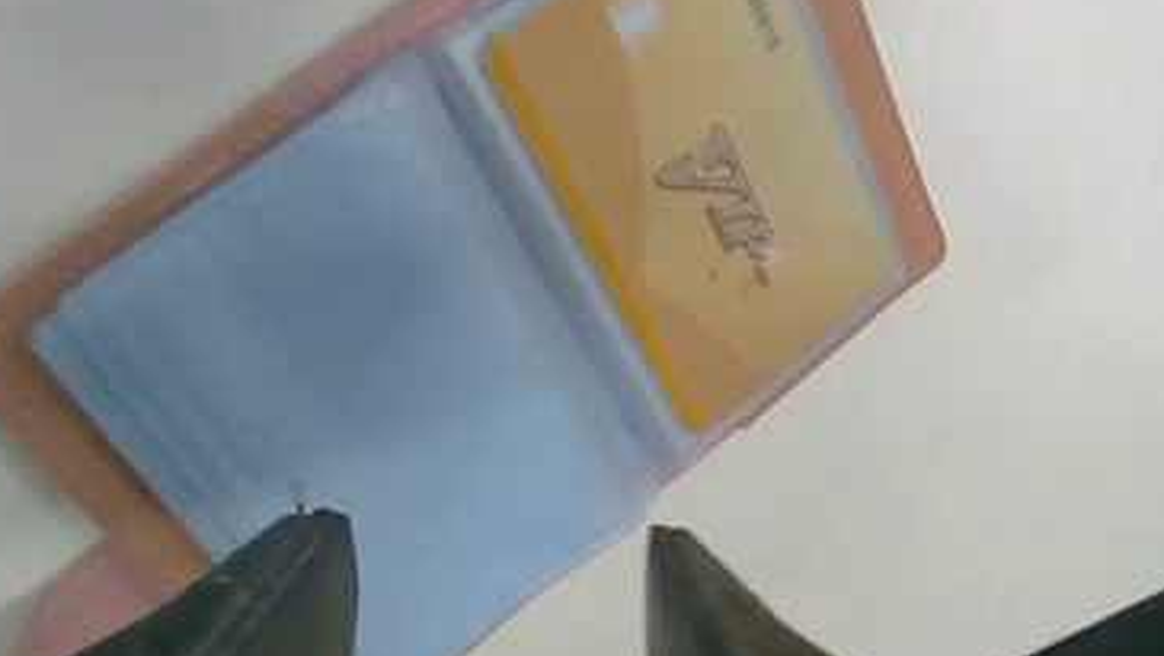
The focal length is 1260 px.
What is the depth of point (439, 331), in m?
0.206
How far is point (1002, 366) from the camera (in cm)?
28.0
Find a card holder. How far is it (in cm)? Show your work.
Position in the image: (542, 232)
Opposite edges: (126, 550), (864, 25)
Span in the image = √((864 - 126)² + (550 - 25)²) = 906 px
True span ≈ 15.7 cm
Depth = focal length · true span / span in the image = 1260 · 15.7 / 906 = 21.8 cm
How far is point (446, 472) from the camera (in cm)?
21.6
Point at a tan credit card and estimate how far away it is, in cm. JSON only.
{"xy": [679, 110], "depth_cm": 21.4}
